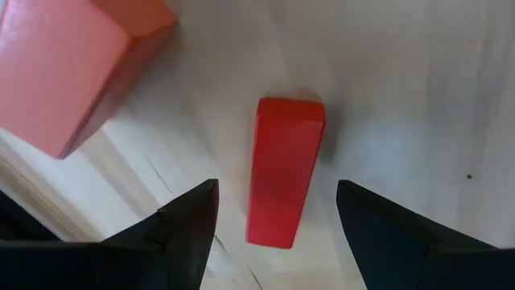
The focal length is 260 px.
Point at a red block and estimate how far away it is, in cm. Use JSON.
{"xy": [290, 119], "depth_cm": 8.9}
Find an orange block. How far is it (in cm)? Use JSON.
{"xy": [79, 44], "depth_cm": 6.7}
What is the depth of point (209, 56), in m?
0.094
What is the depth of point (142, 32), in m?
0.069
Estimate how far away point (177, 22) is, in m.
0.088
